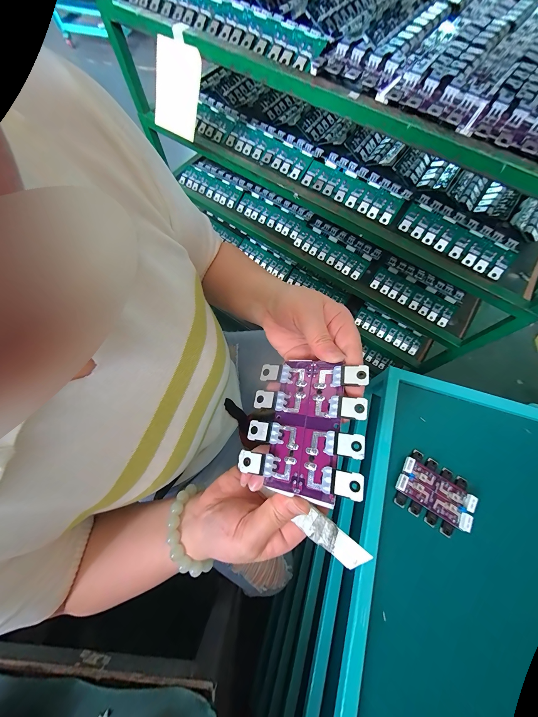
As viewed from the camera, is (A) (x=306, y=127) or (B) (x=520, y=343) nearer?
(A) (x=306, y=127)

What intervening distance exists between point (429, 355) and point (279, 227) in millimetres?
517

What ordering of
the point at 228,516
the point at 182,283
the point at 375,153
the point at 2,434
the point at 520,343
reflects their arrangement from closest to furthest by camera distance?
the point at 2,434
the point at 228,516
the point at 182,283
the point at 375,153
the point at 520,343

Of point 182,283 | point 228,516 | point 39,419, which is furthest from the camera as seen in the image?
point 182,283

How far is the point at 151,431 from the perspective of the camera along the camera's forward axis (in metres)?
0.226

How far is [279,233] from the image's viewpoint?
1.967 feet

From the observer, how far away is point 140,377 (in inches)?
8.34

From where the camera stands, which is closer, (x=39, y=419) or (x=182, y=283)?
(x=39, y=419)

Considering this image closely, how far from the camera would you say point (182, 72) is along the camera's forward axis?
1.251ft

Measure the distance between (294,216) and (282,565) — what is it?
2.624ft

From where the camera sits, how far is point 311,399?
0.644 feet

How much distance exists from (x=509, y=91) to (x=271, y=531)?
0.561 meters

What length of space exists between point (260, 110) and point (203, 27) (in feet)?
0.611

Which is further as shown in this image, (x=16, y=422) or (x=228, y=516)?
(x=228, y=516)

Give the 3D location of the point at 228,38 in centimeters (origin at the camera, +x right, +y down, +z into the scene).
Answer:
(-6.0, -47.5, 36.0)

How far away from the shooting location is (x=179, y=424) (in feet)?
0.811

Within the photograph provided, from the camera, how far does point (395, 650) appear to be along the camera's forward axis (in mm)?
508

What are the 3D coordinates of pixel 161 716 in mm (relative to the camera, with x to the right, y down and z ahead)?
(-126, 418, 283)

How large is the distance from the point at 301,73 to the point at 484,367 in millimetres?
1487

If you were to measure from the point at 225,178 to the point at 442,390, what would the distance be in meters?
0.725

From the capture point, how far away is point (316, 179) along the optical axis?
44.4cm

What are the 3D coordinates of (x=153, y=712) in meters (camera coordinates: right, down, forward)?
(-0.135, 0.414, 0.284)

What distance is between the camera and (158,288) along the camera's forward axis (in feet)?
0.693
